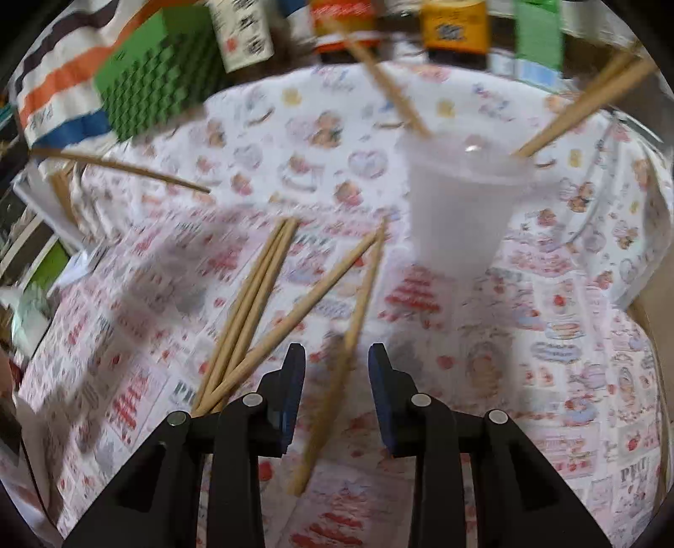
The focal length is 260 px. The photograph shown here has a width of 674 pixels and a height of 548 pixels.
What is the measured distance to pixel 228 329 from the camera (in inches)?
6.86

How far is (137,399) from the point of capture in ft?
0.464

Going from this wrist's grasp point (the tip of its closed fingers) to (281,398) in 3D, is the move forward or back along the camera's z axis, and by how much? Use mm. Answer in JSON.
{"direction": "back", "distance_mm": 53}

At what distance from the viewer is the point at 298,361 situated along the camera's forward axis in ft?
0.341

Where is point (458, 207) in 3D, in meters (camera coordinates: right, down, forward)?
(0.072, -0.045, 0.137)

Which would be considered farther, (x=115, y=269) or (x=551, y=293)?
(x=115, y=269)

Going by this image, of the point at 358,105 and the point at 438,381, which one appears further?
the point at 358,105

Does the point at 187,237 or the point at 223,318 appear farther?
the point at 187,237

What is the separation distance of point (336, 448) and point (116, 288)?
309mm

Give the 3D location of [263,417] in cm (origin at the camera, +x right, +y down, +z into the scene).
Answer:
(-2.3, 4.1, 6.9)

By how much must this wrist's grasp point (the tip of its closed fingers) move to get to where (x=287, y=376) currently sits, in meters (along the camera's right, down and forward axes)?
(-0.019, -0.003, -0.039)

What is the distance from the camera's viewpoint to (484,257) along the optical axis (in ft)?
0.552

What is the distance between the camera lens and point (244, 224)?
10.68 inches

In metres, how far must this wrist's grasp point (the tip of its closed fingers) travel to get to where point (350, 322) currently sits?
0.045

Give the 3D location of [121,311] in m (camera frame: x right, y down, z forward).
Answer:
(-0.234, 0.030, 0.206)

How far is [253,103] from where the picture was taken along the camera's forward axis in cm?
19.6

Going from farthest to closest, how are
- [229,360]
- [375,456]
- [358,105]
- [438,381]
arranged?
[358,105] > [229,360] > [438,381] > [375,456]

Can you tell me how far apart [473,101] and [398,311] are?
0.580ft

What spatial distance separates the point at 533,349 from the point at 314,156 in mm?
249

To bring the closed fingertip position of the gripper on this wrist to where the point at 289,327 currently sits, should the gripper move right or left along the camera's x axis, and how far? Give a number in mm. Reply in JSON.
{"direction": "left", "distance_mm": 34}

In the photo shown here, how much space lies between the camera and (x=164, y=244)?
0.276 meters

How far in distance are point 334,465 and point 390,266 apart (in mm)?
148

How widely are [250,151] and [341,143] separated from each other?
0.337 feet

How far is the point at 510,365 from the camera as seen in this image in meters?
0.133

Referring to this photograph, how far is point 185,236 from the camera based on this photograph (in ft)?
0.907

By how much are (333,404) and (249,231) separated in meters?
0.198

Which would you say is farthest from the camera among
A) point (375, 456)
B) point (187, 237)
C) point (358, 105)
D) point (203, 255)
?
point (187, 237)
